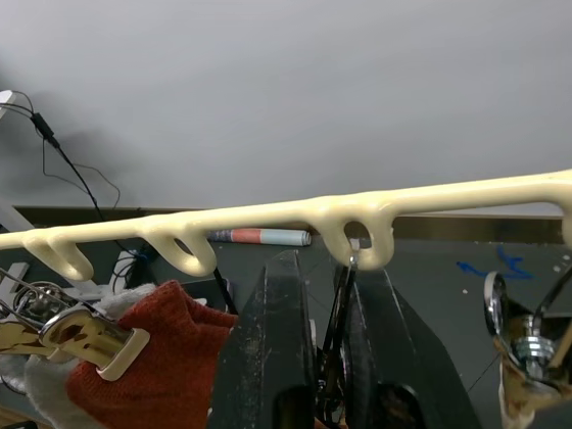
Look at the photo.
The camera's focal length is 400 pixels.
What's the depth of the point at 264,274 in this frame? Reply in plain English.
The point at 264,274 lies at roughly 8.1 centimeters from the camera.
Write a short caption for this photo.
A cream-coloured bar with loops stretches across the view in front of dark gripper fingers.
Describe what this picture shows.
A cream bar with loops and metal-and-plastic clips runs across the view above dark gripper fingers, with reddish and grey fabric at the left, a marker-like cylinder behind, and a dark surface below a pale grey wall.
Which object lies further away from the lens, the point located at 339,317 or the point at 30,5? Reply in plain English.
Of the point located at 339,317 and the point at 30,5, the one with the larger depth is the point at 30,5.
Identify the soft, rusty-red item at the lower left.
It is a piece of rusty-red fabric.
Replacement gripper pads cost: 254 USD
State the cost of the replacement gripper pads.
The replacement gripper pads cost 254 USD.
